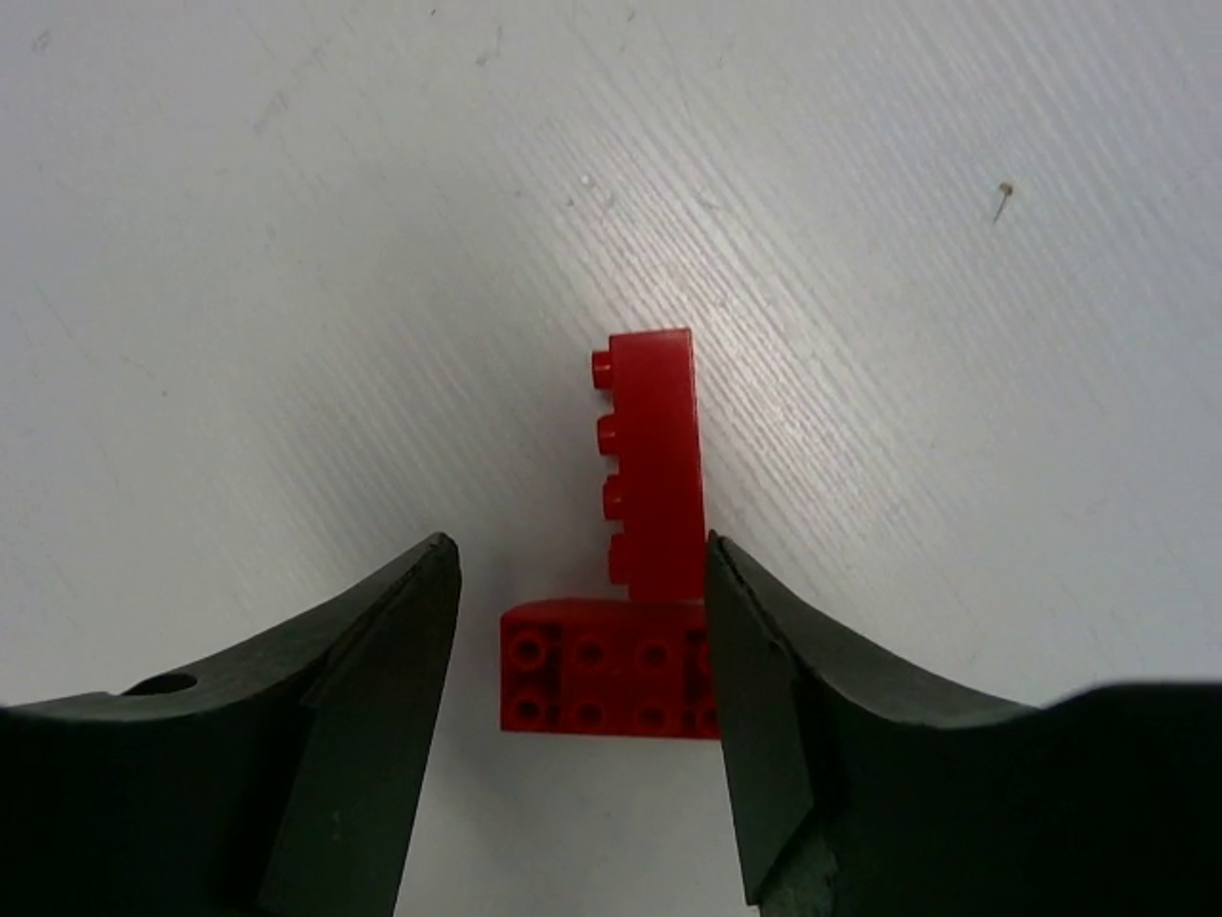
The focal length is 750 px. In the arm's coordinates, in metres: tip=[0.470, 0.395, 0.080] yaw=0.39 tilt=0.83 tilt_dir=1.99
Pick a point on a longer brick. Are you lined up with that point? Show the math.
Longer brick: at (648, 461)
Going straight down, the gripper lands at: (595, 517)
Gap right in the picture ≈ 0.014 m
Gap up in the picture ≈ 0.017 m
Picture right, in the arm's axes = (cos(yaw), sin(yaw)) = (cos(0.39), sin(0.39)) = (0.925, 0.380)
Picture up, in the arm's axes = (-sin(yaw), cos(yaw)) = (-0.380, 0.925)
Move = gap right × picture right + gap up × picture up = 0.014 × (0.925, 0.380) + 0.017 × (-0.380, 0.925) = (0.006, 0.021) m
New position = tip + move = (0.470, 0.395) + (0.006, 0.021) = (0.476, 0.416) m
Length of the move = √(0.006² + 0.021²) = 0.022 m
Lined up (within 0.02 m)? 0.022 ≥ 0.02, so no
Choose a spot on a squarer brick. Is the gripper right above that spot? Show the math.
Squarer brick: at (602, 681)
Going straight down, the gripper lands at: (595, 517)
Gap right in the picture ≈ 0.003 m
Gap up in the picture ≈ -0.040 m
Picture right, in the arm's axes = (cos(yaw), sin(yaw)) = (cos(0.39), sin(0.39)) = (0.925, 0.380)
Picture up, in the arm's axes = (-sin(yaw), cos(yaw)) = (-0.380, 0.925)
Move = gap right × picture right + gap up × picture up = 0.003 × (0.925, 0.380) + (-0.040) × (-0.380, 0.925) = (0.018, -0.036) m
New position = tip + move = (0.470, 0.395) + (0.018, -0.036) = (0.488, 0.359) m
Length of the move = √(0.018² + (-0.036)²) = 0.040 m
Lined up (within 0.02 m)? 0.040 ≥ 0.02, so no
